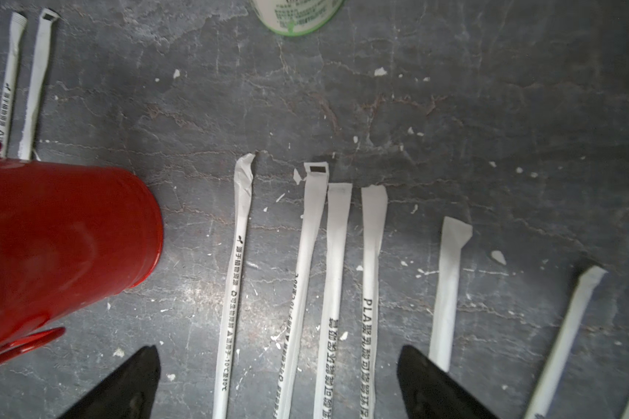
Cropping in from just one edge, from which edge, top or bottom, would the red can near (52, 232) survive longer than the green-lidded jar near (293, 15)? Top.
To crop away whatever lies beyond the green-lidded jar near (293, 15), on the side opposite the red can near (52, 232), which edge of the image would you trim, left or right? Right.
If the photo is trimmed a little at a time from the top, which of the red can near (52, 232) or the green-lidded jar near (293, 15) gets cut off first? The green-lidded jar.
If a spotlight crossed the photo starting at the left edge, would it light the red can near (52, 232) before or after lighting the centre? Before.
